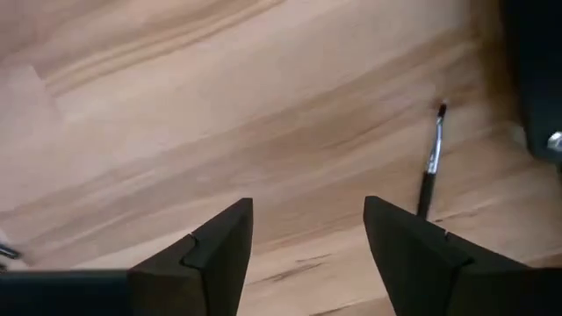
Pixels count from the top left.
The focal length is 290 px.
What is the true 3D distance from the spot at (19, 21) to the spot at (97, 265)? It's about 16.7 cm.
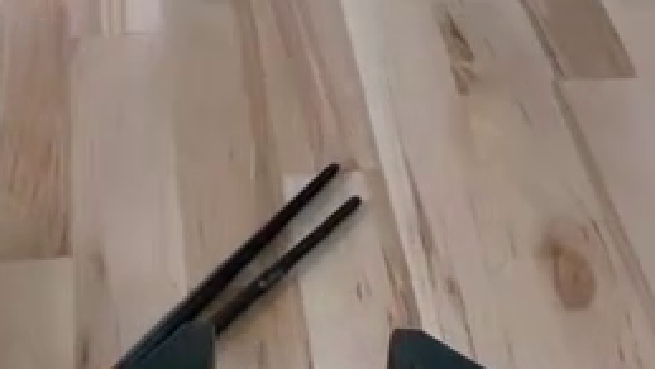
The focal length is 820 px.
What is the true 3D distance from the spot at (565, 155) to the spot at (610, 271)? It's about 5.9 cm.
